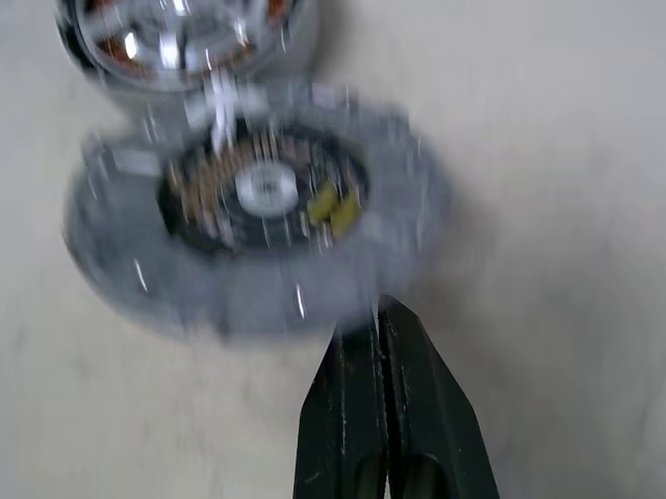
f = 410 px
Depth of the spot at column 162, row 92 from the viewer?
The camera is 137 millimeters from the spot at column 162, row 92.
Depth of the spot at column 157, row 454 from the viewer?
The camera is 114 millimeters from the spot at column 157, row 454.
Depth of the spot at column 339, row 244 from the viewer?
The camera is 90 millimeters from the spot at column 339, row 244.
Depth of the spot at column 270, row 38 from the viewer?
The camera is 141 millimeters from the spot at column 270, row 38.
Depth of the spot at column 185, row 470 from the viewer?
The camera is 112 millimeters from the spot at column 185, row 470.
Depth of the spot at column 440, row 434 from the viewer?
The camera is 61 millimeters from the spot at column 440, row 434.
